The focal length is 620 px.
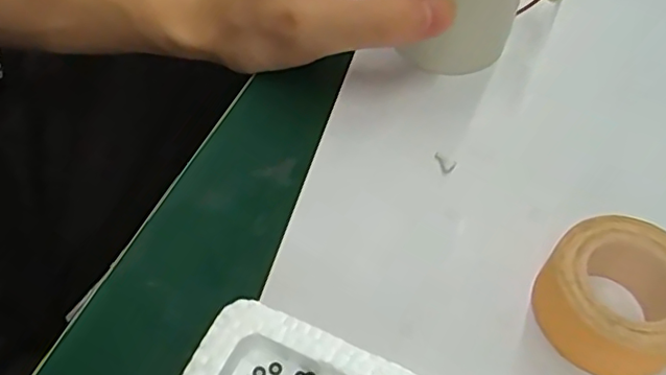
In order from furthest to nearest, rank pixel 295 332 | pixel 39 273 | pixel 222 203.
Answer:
pixel 39 273 → pixel 222 203 → pixel 295 332

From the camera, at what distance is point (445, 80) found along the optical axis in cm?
27.6

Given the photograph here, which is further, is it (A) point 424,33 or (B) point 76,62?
(B) point 76,62

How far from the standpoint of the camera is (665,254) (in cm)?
20.3

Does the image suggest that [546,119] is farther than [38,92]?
No

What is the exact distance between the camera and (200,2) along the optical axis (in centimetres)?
27.9

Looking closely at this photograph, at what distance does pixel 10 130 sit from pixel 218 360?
286mm

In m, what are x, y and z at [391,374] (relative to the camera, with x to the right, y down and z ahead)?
(0.016, 0.051, 0.174)

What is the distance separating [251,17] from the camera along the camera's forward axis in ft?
0.853

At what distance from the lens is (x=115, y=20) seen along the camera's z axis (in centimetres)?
29.8

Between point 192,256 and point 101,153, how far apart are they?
200 millimetres

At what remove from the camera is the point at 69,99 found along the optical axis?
388 millimetres

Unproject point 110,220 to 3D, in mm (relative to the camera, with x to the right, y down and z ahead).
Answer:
(-145, 22, 394)

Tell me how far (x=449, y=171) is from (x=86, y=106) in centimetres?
25.4

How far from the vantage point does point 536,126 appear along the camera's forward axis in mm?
296

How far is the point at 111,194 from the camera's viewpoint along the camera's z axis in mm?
394

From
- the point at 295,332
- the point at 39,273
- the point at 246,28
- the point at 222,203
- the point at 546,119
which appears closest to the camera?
the point at 295,332

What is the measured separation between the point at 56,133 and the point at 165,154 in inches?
2.86

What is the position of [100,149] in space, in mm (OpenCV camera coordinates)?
(-152, -25, 393)

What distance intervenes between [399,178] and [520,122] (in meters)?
0.078

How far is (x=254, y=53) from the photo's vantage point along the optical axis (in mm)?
268

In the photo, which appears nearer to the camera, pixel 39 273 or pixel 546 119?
pixel 546 119

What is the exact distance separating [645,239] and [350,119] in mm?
116
